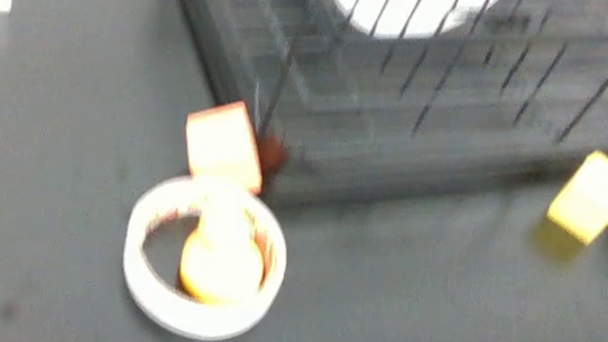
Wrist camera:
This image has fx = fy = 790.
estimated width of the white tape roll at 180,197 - 9.3 centimeters
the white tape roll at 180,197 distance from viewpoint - 49.0 centimeters
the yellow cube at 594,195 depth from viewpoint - 54.6 centimeters
